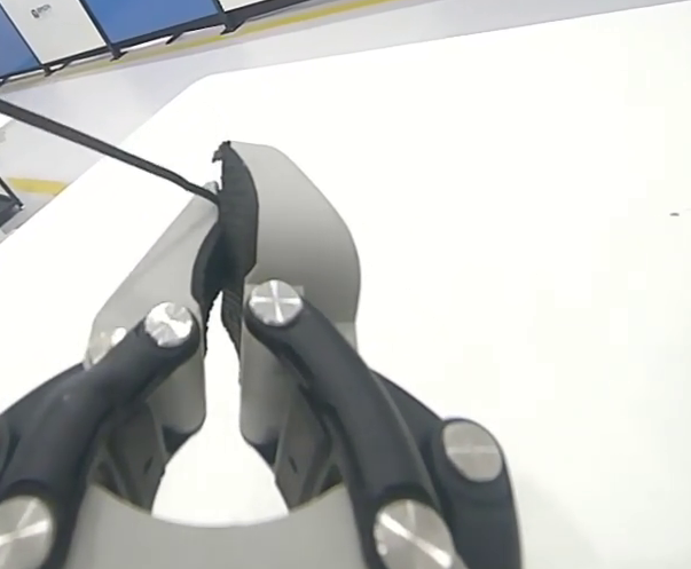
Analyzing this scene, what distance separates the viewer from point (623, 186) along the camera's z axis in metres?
0.294

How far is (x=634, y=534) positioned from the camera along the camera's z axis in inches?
7.84

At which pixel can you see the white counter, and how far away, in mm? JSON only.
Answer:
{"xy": [635, 184], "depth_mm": 293}

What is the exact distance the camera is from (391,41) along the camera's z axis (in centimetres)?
188.6

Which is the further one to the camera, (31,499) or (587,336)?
(587,336)

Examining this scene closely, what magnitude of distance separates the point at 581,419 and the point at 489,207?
0.416 ft

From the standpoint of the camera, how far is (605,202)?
0.291m

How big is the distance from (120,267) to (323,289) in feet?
1.114

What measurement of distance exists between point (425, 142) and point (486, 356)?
0.585ft

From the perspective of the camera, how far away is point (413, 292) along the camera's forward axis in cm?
29.0

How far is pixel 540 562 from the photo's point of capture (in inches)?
7.88

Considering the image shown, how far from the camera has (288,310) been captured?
0.086 m

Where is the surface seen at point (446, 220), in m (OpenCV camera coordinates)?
(0.057, -0.042, 0.318)

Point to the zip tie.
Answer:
(42, 125)

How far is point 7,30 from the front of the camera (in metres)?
3.261

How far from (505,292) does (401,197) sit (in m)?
0.100

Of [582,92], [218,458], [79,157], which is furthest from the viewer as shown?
[79,157]

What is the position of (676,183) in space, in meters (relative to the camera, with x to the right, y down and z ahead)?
(0.156, -0.054, 0.284)
